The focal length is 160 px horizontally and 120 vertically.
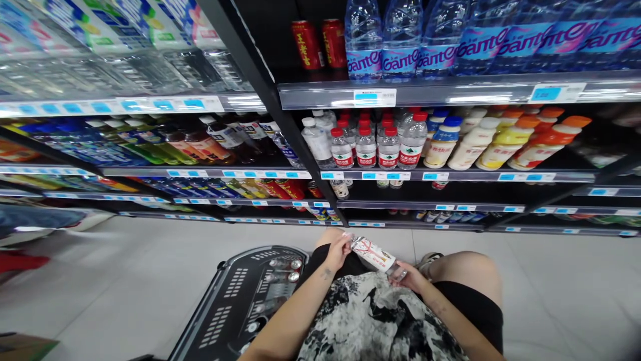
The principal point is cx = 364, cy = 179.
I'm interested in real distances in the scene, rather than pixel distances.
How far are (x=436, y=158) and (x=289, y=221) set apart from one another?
1070 millimetres

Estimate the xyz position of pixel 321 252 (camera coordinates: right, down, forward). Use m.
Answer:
(-0.143, 0.321, 0.524)

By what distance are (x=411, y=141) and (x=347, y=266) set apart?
531mm

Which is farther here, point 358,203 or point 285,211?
point 285,211

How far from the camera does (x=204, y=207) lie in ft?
3.692

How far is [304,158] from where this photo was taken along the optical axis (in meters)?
0.460

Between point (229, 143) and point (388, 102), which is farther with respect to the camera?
point (229, 143)

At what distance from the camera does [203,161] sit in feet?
1.911

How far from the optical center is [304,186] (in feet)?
2.511

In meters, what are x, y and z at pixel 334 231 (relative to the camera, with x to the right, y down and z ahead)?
(-0.119, 0.271, 0.616)

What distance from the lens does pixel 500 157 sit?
44.6 centimetres

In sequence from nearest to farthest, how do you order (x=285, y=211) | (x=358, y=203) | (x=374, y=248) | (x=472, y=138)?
(x=472, y=138)
(x=374, y=248)
(x=358, y=203)
(x=285, y=211)

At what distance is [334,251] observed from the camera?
1.542 ft

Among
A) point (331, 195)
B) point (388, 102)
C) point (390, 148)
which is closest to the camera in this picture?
point (388, 102)

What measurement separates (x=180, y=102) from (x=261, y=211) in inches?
42.31

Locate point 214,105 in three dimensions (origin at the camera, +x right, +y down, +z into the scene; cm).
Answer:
(-31.2, -20.1, 32.9)

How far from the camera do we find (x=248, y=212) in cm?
119.6

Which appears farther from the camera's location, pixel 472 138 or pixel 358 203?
pixel 358 203

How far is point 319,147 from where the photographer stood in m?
0.443

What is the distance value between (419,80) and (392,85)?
6.4 cm

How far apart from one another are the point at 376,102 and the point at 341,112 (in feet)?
0.754

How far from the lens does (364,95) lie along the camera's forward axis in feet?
0.982

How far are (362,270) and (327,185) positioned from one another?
398 mm
